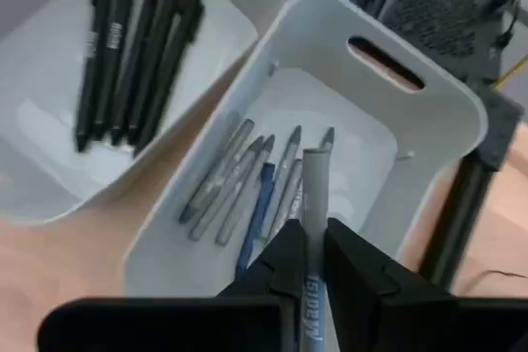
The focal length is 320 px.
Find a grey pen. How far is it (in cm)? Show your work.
Position in the image: (230, 224)
Edge pixels: (220, 244), (271, 135)
Apparent span = sqrt((271 - 220)**2 + (244 - 135)**2) = 120 px
Physical span ~ 8.8 cm
Depth = focal length * physical span / apparent span = 320 * 8.8 / 120 = 23.5 cm
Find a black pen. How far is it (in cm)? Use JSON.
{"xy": [175, 53], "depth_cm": 22.1}
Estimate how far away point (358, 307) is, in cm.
6.8
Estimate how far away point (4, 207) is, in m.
0.134
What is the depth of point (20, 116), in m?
0.205
